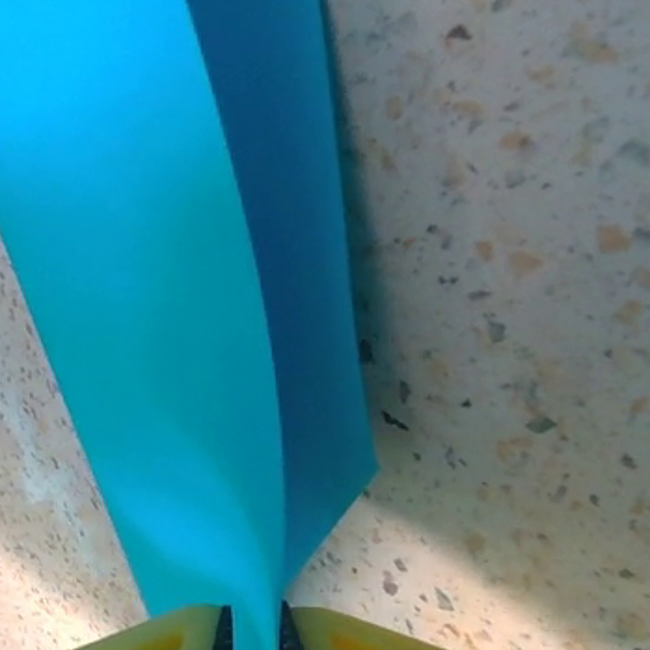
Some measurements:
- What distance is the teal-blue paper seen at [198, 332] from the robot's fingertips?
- 4.9 centimeters.
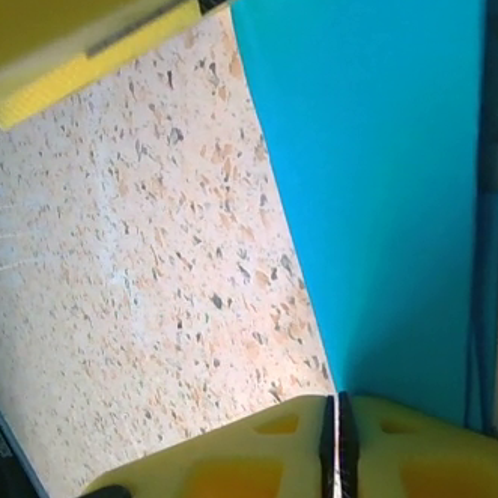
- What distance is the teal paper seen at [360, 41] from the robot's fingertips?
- 5.8 centimeters.
